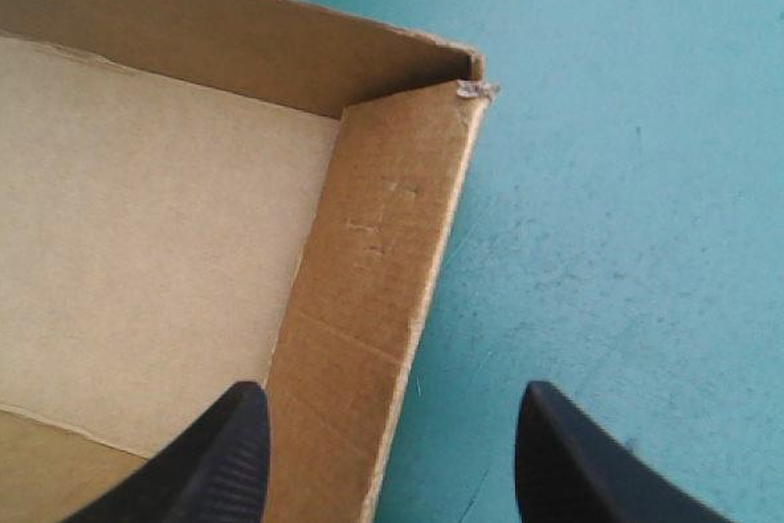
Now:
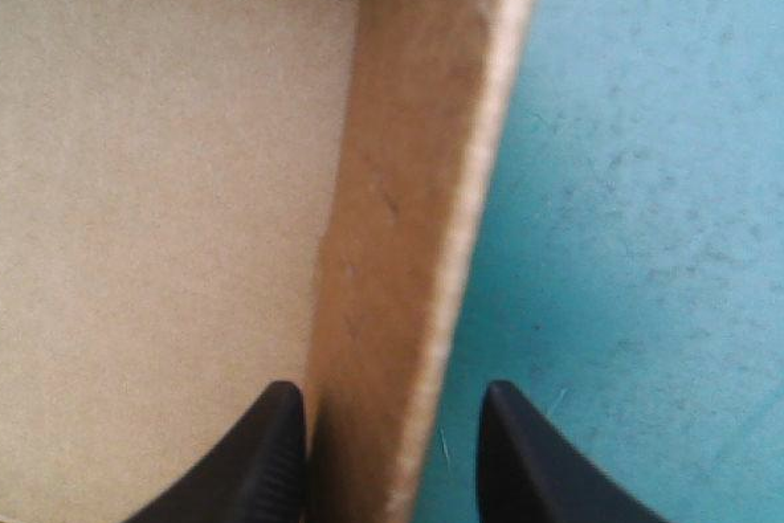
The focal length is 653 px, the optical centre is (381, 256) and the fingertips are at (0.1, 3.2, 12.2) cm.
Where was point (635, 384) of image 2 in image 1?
[529, 348]
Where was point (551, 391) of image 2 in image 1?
[483, 353]
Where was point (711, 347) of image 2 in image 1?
[570, 327]
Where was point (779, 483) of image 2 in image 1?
[610, 408]
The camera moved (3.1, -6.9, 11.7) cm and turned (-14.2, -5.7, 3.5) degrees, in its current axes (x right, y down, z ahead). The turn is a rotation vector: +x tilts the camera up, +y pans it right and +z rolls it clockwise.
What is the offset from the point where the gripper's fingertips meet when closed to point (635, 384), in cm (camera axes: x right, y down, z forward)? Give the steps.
In image 1: (529, 348)
Lens distortion: small
Corrected for the turn = (529, 348) rotated by (14.2, 5.7, -3.5) degrees = (599, 174)
Parallax in y = 174 − 384 = -210 px
Pixels from centre = 174 − 256 = -82 px
Depth = (focal length × move down − pixels from centre × move ahead) ÷ parallax = (653 × (-6.9) − (-82) × 11.7) ÷ (-210) = (-4505.7 − (-959.4)) ÷ (-210) = -3546.3 ÷ (-210) = 16.9 cm
Right of the camera = (x − centre x) × depth ÷ focal length = (635 − 381) × 16.9 ÷ 653 = 6.6 cm
Down from the camera = (y − centre y) × depth ÷ focal length = (384 − 256) × 16.9 ÷ 653 = 3.3 cm
From the fingertips = (right, down, depth) − fingertips = (6.6, 3.3, 16.9) − (0.1, 3.2, 12.2) = (6.5, 0.1, 4.7) cm
Is that point where the fingertips would close? no
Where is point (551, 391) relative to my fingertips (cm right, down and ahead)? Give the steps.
In image 1: (483, 353)
Lens distortion: small
Corrected for the turn = (483, 353) rotated by (14.2, 5.7, -3.5) degrees = (551, 182)
Parallax in y = 182 − 391 = -209 px
Pixels from centre = 182 − 256 = -74 px
Depth = (focal length × move down − pixels from centre × move ahead) ÷ parallax = (653 × (-6.9) − (-74) × 11.7) ÷ (-209) = (-4505.7 − (-865.8)) ÷ (-209) = -3639.9 ÷ (-209) = 17.4 cm
Right of the camera = (x − centre x) × depth ÷ focal length = (551 − 381) × 17.4 ÷ 653 = 4.5 cm
Down from the camera = (y − centre y) × depth ÷ focal length = (391 − 256) × 17.4 ÷ 653 = 3.6 cm
From the fingertips = (right, down, depth) − fingertips = (4.5, 3.6, 17.4) − (0.1, 3.2, 12.2) = (4.4, 0.4, 5.2) cm
Is that point where the fingertips would close? no
